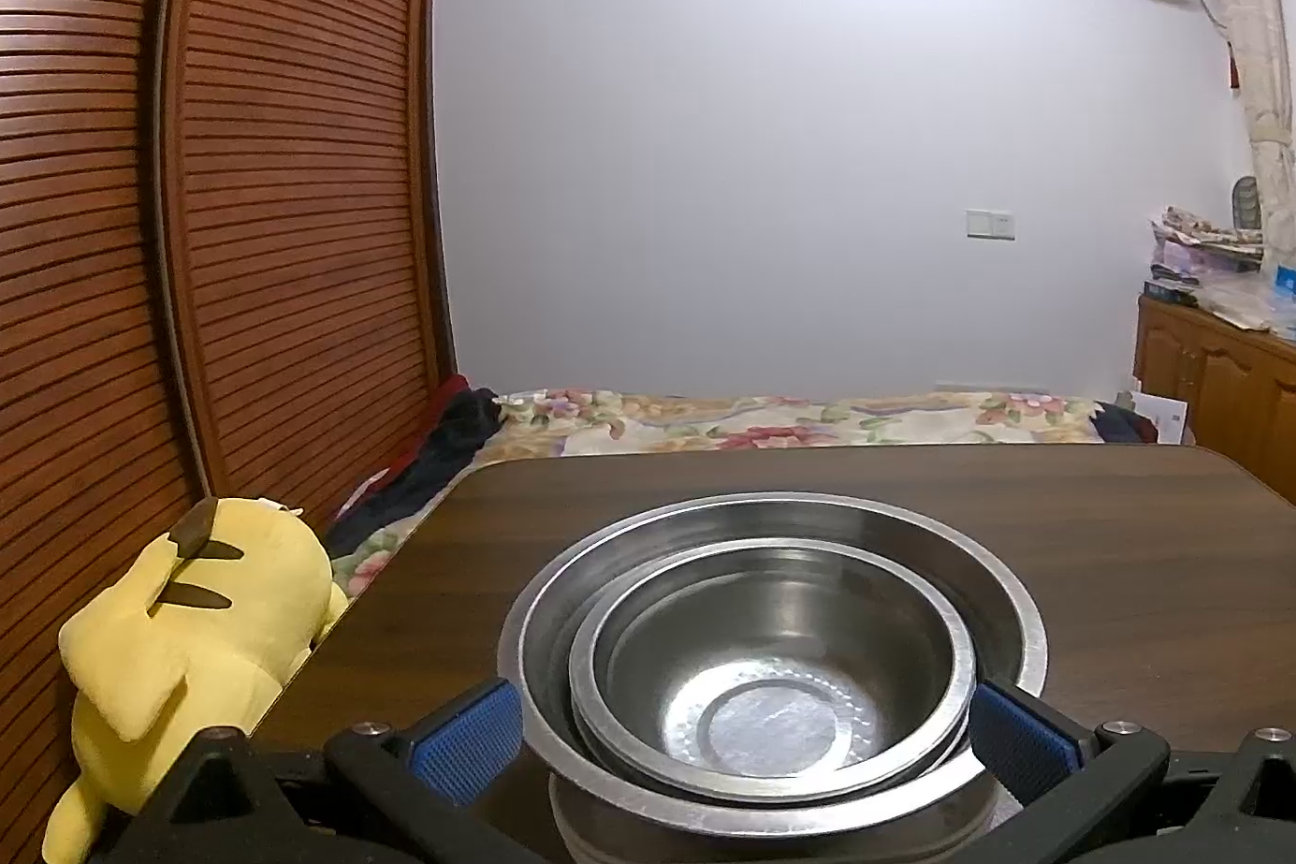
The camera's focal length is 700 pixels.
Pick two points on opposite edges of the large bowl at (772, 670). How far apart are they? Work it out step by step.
Physical size: about 12.9 cm
Edges: (569, 671), (973, 671)
Size in pixels = 973 - 569 = 404 px
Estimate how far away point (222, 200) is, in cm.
64.0
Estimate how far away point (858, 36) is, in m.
1.836
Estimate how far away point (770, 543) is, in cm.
27.2
